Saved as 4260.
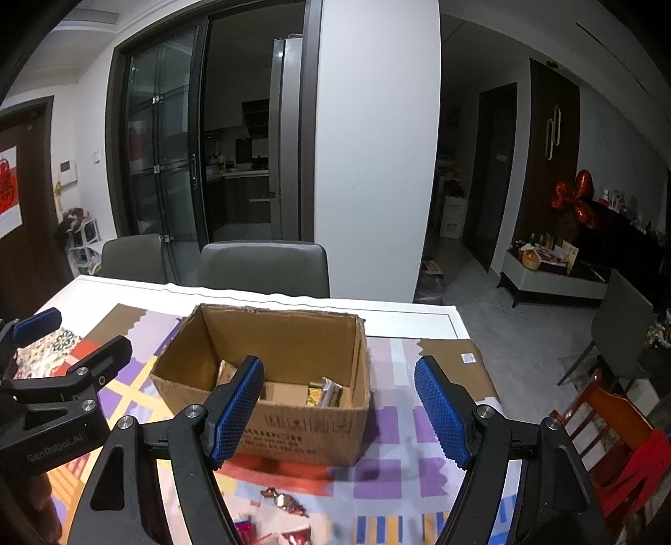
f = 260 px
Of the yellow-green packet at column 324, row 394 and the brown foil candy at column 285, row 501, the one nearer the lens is the brown foil candy.
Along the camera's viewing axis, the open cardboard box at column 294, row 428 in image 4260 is 224 mm out.
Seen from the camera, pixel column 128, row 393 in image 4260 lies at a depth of 331 mm.
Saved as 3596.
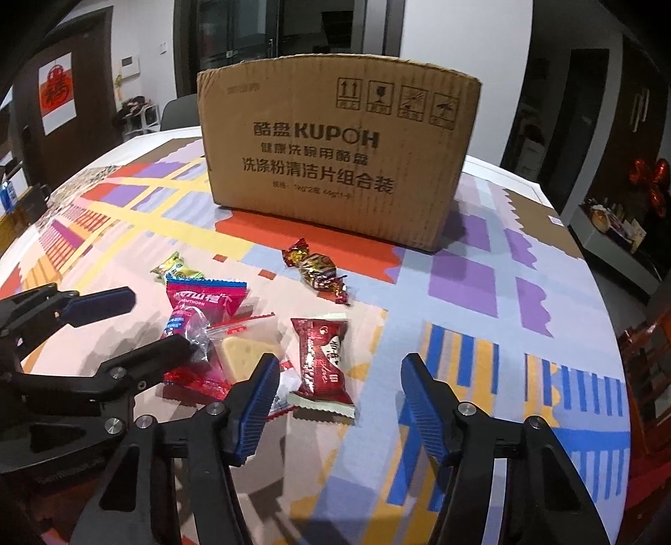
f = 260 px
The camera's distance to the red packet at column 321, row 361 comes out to 132 mm.
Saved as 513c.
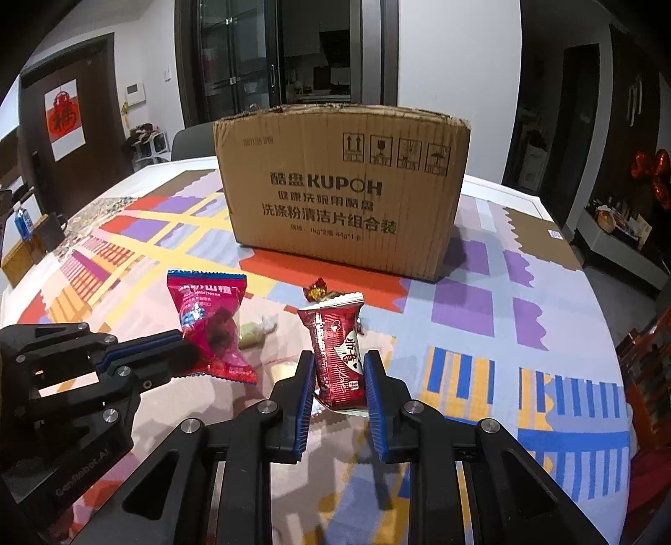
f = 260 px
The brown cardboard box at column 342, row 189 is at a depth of 207 mm.
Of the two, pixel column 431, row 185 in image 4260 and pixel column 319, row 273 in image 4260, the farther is pixel column 431, row 185 in image 4260.
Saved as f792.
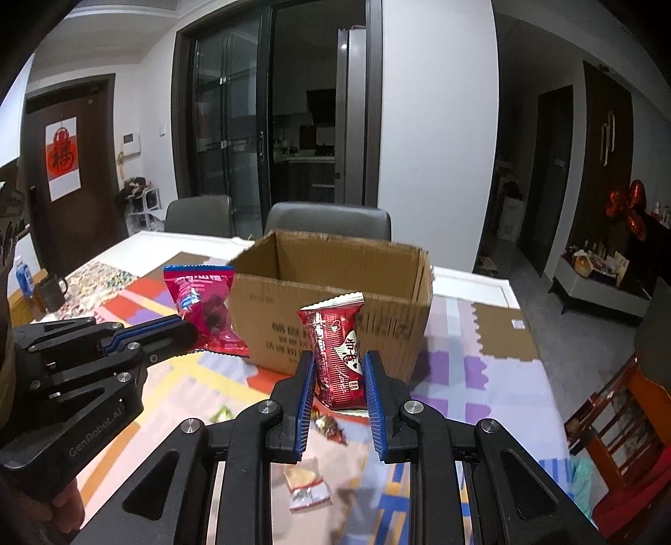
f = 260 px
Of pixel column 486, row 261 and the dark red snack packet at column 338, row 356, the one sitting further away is pixel column 486, row 261.
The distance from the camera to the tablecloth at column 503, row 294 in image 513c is 236 mm.
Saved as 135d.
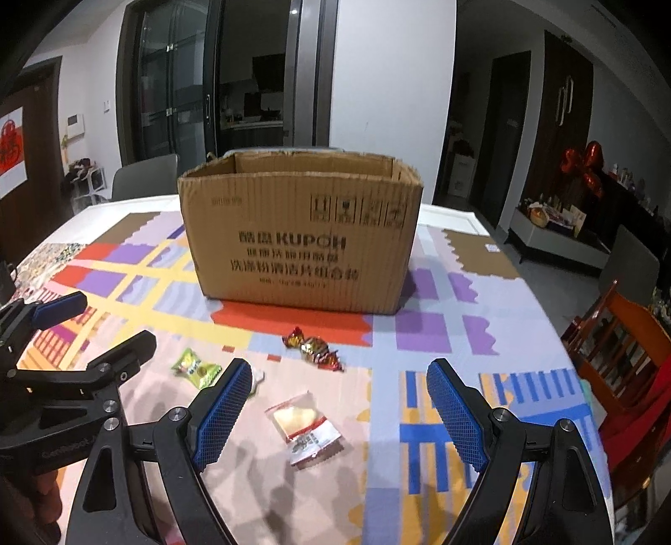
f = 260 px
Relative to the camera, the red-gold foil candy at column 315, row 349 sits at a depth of 233 mm.
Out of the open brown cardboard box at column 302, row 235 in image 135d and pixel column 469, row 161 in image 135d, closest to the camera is the open brown cardboard box at column 302, row 235 in image 135d.
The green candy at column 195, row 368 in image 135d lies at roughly 208 mm from the camera.
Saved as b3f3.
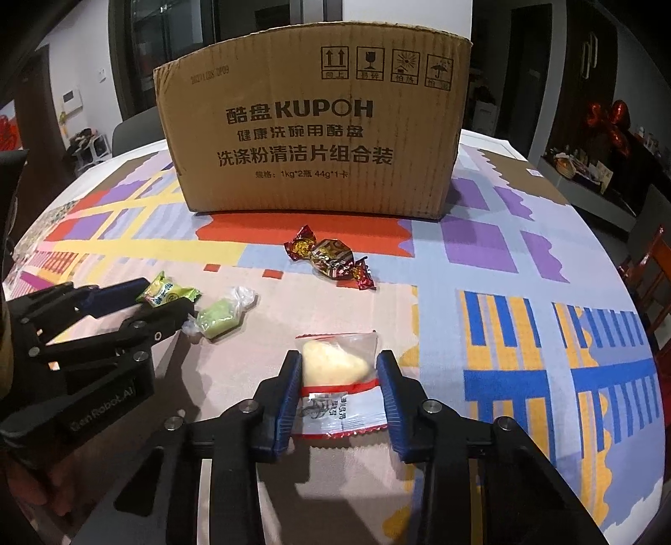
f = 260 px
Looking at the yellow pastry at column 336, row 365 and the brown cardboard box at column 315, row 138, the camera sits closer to the yellow pastry.
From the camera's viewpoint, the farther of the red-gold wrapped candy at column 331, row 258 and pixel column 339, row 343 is the red-gold wrapped candy at column 331, row 258.
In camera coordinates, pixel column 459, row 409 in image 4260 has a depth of 79 mm.
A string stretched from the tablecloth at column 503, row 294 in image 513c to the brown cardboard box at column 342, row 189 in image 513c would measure 197 mm.
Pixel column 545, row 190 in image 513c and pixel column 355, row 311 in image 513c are 3541 mm apart.
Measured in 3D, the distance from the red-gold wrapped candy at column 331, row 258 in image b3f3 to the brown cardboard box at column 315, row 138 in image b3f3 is 87 mm.
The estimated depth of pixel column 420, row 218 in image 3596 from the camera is 194 mm.
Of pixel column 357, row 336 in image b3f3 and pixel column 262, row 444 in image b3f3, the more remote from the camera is pixel column 357, row 336 in image b3f3.
